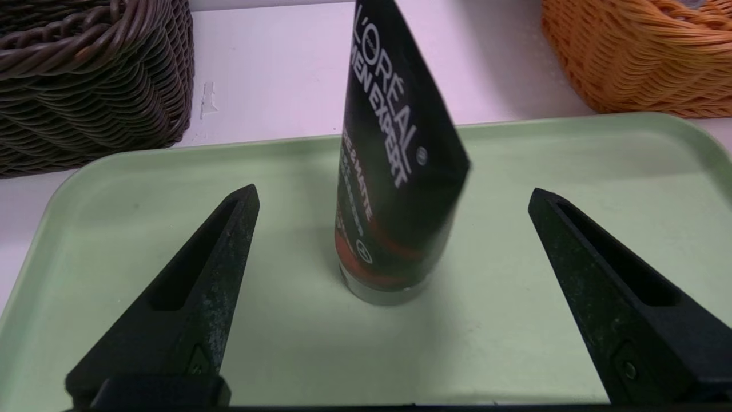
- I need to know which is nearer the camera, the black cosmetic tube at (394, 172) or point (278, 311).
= black cosmetic tube at (394, 172)
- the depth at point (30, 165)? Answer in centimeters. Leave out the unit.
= 21.0
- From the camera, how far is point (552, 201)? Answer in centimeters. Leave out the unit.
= 11.0
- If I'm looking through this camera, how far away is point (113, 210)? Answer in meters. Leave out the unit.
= 0.206
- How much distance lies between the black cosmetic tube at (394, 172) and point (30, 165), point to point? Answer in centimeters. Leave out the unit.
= 23.5
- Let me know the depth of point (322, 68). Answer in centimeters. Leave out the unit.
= 27.5
